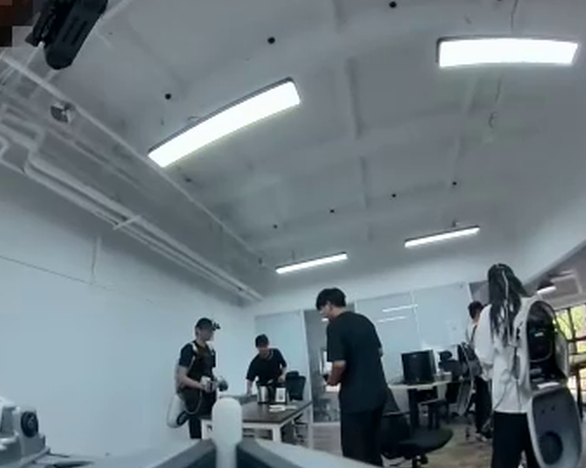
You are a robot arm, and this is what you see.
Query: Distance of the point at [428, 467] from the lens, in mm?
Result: 2017
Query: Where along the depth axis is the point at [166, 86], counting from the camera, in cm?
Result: 243.2
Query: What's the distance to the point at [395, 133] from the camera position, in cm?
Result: 370.9
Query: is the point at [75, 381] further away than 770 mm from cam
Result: Yes
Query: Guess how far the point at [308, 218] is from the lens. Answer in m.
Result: 5.237
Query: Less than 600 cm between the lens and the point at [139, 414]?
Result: Yes
